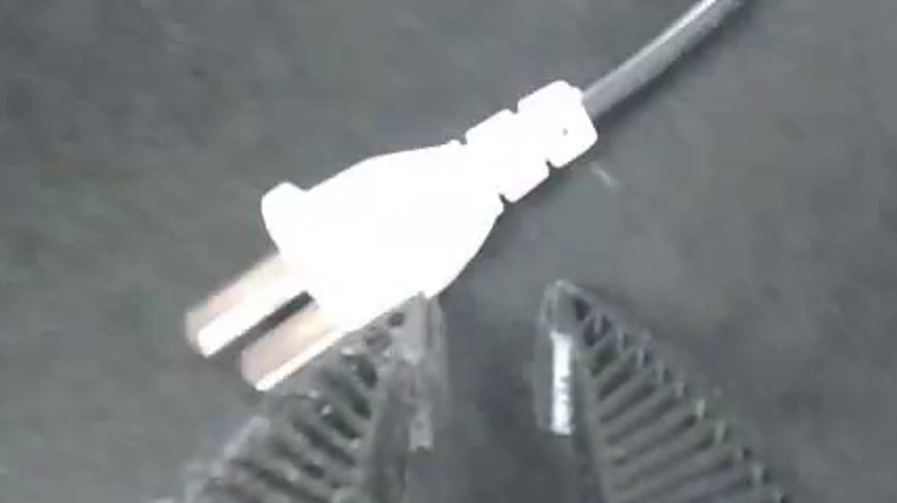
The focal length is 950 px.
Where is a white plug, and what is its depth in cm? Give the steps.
Position in the image: (382, 233)
Endpoints: (189, 333), (586, 112)
Apparent size = √((586 - 189)² + (333 - 112)²) = 454 px
Physical size ≈ 5.8 cm
Distance from the camera = focal length · physical size / apparent size = 950 · 5.8 / 454 = 12.1 cm
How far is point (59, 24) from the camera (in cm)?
11.1
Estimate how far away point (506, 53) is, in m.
0.120
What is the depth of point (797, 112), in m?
0.129
